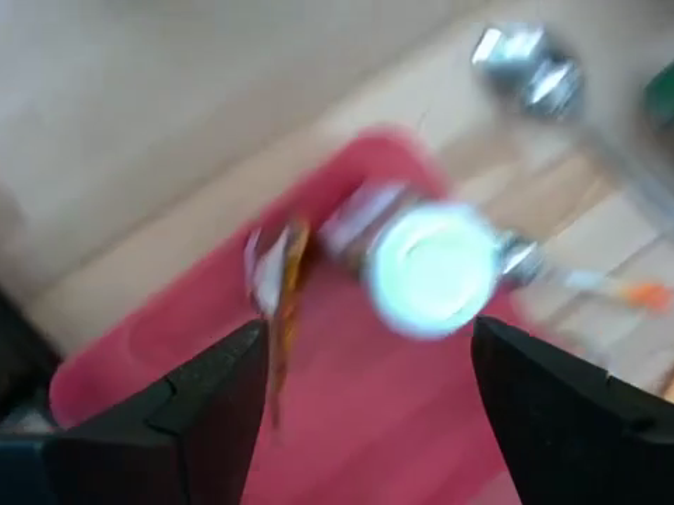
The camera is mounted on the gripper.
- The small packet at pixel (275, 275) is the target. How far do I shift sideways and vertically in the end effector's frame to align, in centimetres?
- left: 4 cm; down: 3 cm
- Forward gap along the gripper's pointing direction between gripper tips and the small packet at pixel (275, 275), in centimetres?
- about 11 cm
